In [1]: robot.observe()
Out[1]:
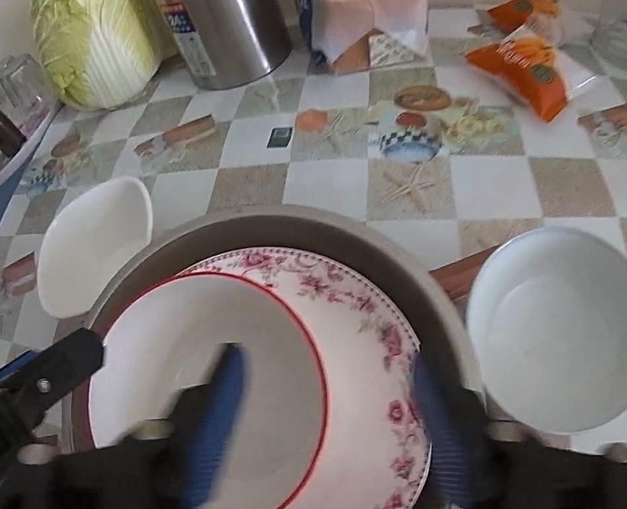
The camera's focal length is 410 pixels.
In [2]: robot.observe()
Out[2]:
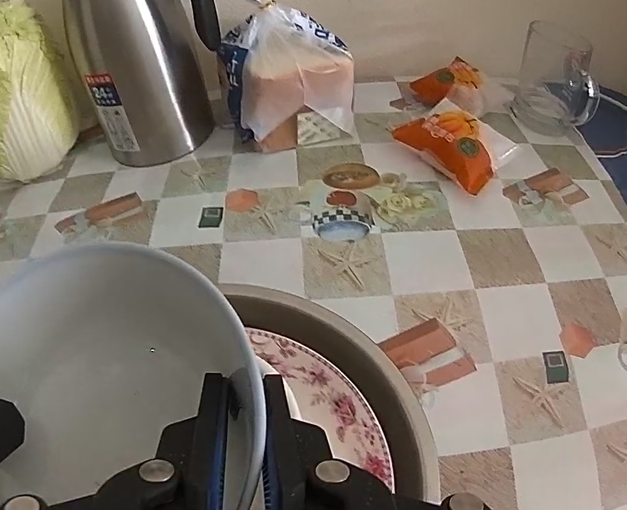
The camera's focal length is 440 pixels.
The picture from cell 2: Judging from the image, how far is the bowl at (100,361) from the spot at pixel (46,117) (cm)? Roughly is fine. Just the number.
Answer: 37
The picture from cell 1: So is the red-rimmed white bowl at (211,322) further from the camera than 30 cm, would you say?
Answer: No.
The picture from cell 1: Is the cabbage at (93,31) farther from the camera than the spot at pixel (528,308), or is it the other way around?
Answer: cabbage at (93,31)
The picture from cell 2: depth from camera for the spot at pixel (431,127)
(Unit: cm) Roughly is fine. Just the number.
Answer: 40
